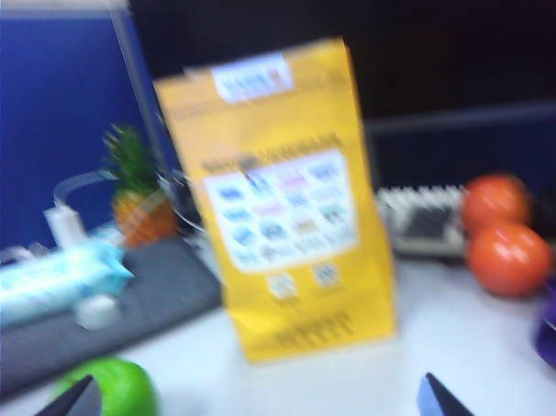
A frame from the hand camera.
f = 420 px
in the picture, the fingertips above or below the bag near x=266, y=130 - below
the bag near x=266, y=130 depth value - 0.32 metres
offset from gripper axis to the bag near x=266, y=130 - left by 0.02 metres / down by 0.03 metres
